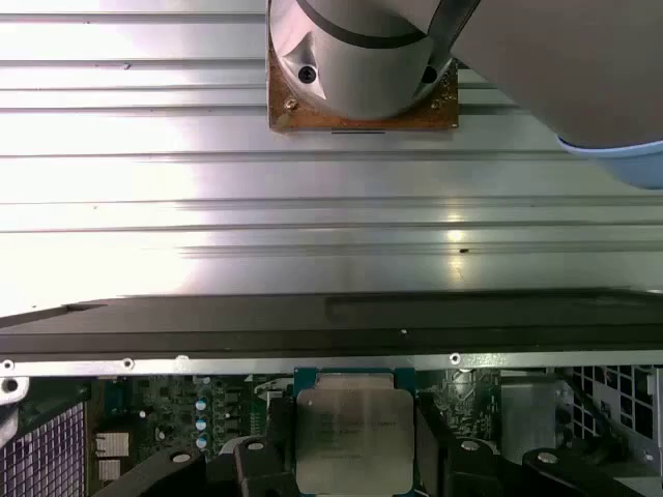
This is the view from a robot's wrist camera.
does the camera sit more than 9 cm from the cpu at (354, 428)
yep
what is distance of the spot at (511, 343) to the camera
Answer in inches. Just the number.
7.1
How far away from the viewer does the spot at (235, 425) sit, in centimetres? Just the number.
31.6
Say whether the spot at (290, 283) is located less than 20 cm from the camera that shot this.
nope
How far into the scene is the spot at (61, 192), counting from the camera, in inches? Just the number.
14.0
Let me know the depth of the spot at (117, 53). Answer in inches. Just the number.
14.2
